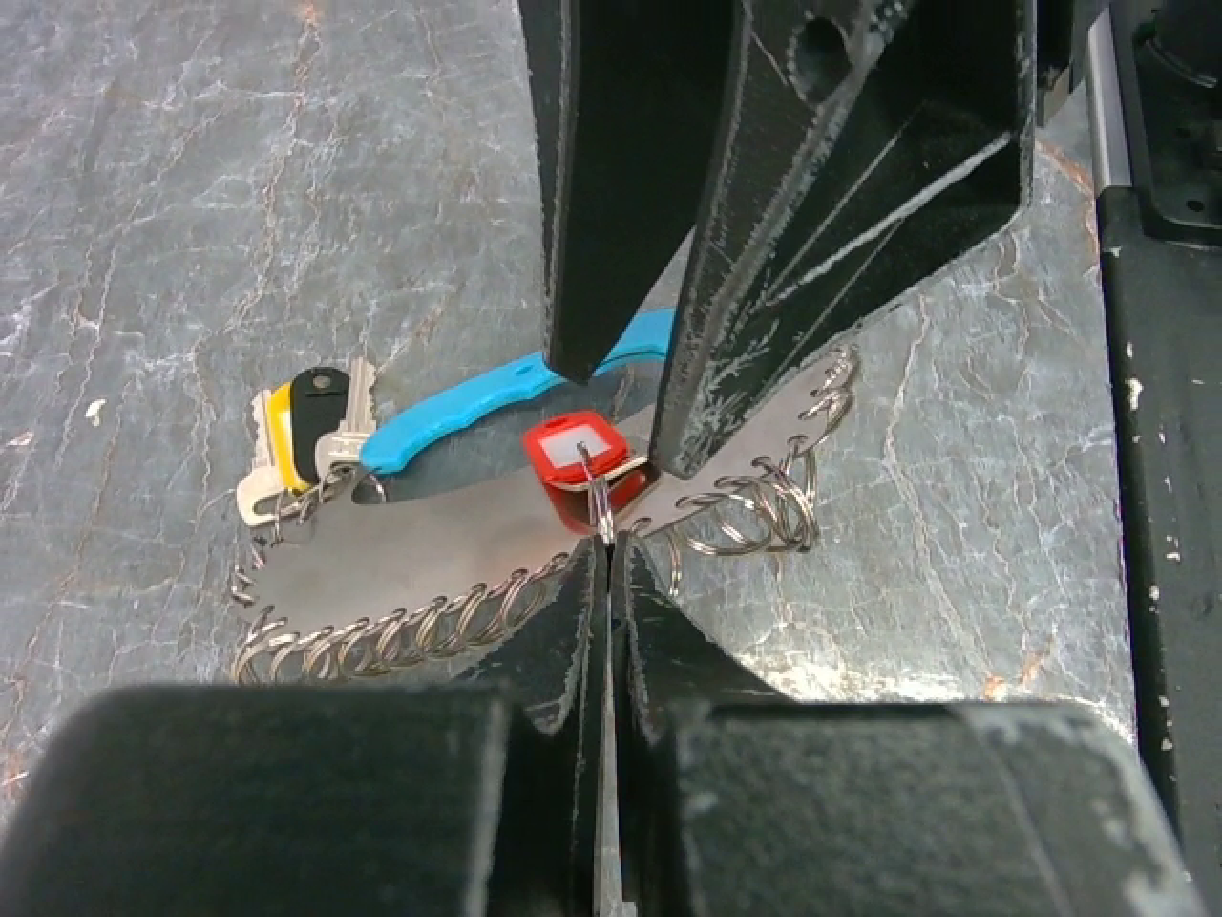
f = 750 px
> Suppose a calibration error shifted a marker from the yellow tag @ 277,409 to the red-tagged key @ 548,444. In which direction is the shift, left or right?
Right
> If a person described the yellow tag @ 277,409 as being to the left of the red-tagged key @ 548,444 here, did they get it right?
Yes
